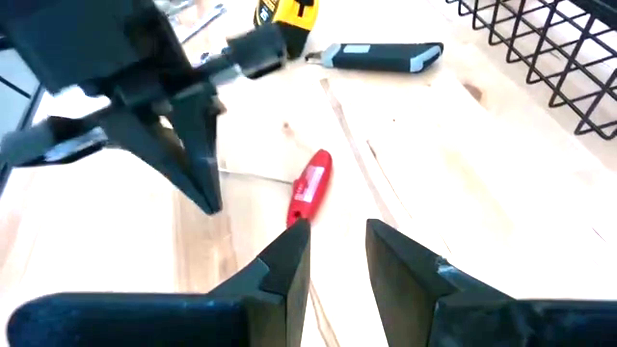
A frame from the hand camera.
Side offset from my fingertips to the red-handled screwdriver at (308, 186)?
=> 0.4 inches to the left
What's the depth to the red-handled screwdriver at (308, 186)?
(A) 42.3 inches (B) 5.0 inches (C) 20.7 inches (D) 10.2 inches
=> D
